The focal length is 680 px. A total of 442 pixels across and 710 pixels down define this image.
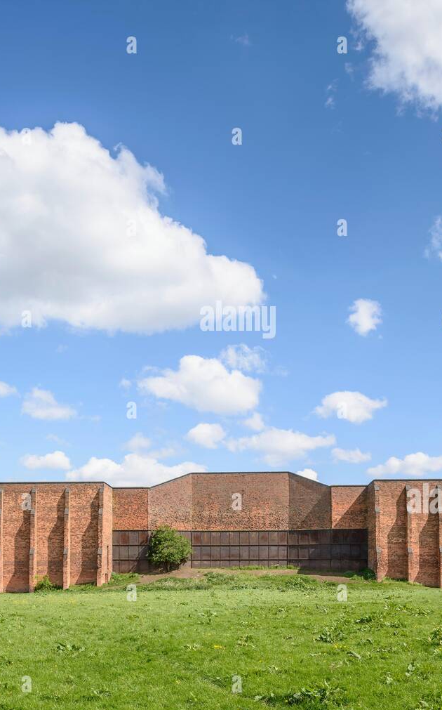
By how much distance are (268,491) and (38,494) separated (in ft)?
65.2

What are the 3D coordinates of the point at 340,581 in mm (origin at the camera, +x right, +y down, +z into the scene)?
(9306, 17697, 52285)

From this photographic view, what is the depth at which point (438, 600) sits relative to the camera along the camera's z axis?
26.0m

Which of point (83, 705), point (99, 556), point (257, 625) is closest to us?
point (83, 705)

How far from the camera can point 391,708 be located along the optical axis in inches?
432

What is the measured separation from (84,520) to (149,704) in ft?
151

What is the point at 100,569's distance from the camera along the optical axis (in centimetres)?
5498

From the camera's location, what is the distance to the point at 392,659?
14.0 metres

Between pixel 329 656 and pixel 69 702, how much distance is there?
5.64 m

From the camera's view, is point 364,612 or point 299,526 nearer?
point 364,612

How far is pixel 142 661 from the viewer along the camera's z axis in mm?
15258

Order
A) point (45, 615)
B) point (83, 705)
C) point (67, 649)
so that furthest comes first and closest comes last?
point (45, 615), point (67, 649), point (83, 705)

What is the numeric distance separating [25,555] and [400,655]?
46786mm

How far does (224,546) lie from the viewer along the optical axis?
196 ft

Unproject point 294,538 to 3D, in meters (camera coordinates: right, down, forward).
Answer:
(6.47, 16.28, 59.33)

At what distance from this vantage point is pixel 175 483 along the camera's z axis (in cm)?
6105

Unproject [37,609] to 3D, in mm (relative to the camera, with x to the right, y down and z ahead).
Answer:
(-7135, 9935, 26504)

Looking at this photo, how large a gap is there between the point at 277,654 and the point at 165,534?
145ft

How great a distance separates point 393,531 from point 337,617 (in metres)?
37.0

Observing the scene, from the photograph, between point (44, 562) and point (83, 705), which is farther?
point (44, 562)

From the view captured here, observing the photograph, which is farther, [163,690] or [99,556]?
[99,556]

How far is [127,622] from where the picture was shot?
20.7 meters

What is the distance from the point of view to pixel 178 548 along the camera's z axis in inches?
2268
